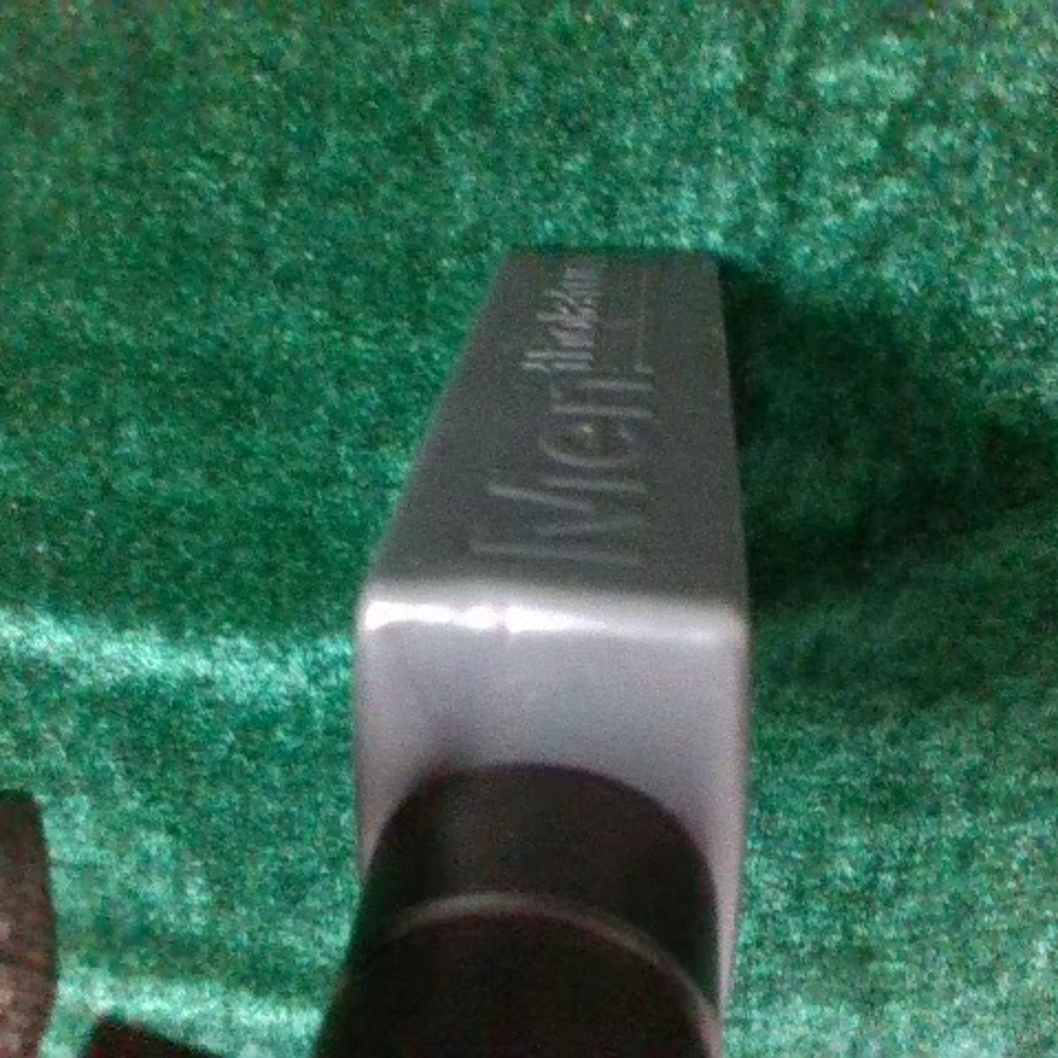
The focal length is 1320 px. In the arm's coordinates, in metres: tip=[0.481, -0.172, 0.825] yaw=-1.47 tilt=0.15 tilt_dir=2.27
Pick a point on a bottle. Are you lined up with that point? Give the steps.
Bottle: pixel (571, 463)
Spot straight below the gripper: (618, 436)
Gap right in the picture ≈ -0.001 m
Gap up in the picture ≈ 0.030 m, ignoring height (the point only appears below the landing spot because of the viewpoint)
Picture right, in the arm's axes = (cos(yaw), sin(yaw)) = (cos(-1.47), sin(-1.47)) = (0.101, -0.995)
Picture up, in the arm's axes = (-sin(yaw), cos(yaw)) = (0.995, 0.101)
Move = gap right × picture right + gap up × picture up = -0.001 × (0.101, -0.995) + 0.030 × (0.995, 0.101) = (0.030, 0.004) m
Goal = tip + move = (0.481, -0.172) + (0.030, 0.004) = (0.511, -0.168) m
Length of the move = √(0.030² + 0.004²) = 0.030 m
Lined up (within 0.02 m)? 0.030 ≥ 0.02, so no
